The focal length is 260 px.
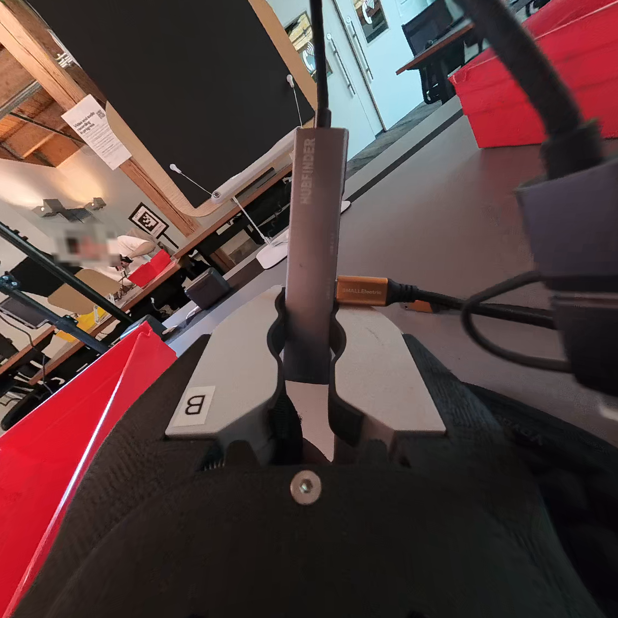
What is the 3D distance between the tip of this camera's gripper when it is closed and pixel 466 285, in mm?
144

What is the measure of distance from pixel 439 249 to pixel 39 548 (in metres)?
0.33

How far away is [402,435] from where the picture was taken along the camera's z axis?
0.204 ft

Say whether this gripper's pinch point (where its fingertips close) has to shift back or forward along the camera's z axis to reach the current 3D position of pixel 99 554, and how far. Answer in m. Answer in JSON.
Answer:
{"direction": "back", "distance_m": 0.114}

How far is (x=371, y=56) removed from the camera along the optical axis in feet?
13.43

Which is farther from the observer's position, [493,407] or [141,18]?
[141,18]

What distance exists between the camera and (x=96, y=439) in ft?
0.48

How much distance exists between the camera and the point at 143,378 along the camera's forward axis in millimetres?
227

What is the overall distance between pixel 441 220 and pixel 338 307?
0.843ft

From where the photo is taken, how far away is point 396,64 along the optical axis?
4.23 metres

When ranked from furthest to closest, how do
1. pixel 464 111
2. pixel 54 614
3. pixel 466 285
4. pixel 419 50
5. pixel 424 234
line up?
pixel 419 50 > pixel 464 111 > pixel 424 234 > pixel 466 285 > pixel 54 614

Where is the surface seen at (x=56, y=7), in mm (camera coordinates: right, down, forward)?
(-397, -474, 408)

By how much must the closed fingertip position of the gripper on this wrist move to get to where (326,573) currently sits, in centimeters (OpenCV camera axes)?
(0.4, 4.5, -11.6)

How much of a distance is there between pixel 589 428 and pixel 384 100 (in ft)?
18.68

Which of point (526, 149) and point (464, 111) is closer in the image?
point (526, 149)

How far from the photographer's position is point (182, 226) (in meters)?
2.51

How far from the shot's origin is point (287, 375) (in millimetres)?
116

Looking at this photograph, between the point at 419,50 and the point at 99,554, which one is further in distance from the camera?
the point at 419,50

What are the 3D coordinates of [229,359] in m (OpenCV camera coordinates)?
(-0.027, 0.017, 0.087)

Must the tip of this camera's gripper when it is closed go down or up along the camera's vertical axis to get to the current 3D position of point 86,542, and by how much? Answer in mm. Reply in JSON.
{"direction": "down", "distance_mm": 46}

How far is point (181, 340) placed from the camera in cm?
51.3

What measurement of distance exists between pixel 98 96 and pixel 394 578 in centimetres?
488.5

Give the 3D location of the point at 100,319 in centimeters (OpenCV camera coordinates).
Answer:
(-137.1, 6.9, 170.8)

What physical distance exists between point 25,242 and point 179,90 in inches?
50.74

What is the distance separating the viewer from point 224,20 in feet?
1.42

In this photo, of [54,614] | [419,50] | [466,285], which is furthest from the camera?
[419,50]

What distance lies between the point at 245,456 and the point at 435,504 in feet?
0.12
